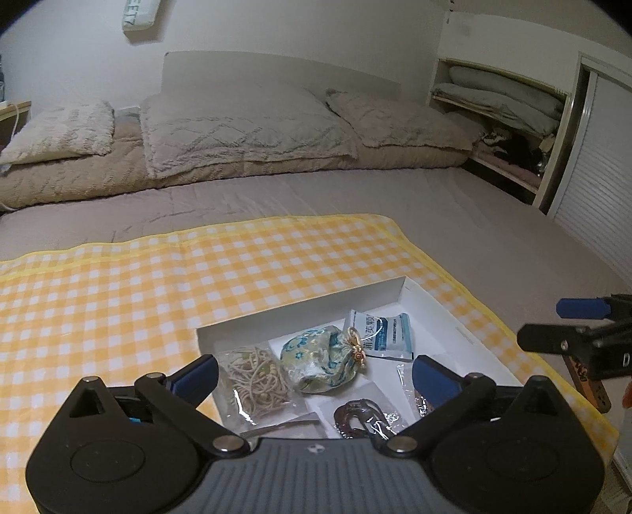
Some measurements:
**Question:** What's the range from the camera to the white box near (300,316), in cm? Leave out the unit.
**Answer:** 37.4

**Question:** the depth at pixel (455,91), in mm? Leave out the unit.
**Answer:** 1184

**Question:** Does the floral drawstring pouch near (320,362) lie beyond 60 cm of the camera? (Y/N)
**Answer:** N

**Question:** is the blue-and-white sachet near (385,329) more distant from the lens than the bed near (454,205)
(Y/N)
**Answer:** N

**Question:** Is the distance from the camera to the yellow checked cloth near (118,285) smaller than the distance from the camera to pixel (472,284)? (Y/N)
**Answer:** Y

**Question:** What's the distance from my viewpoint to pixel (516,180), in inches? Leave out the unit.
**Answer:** 43.8

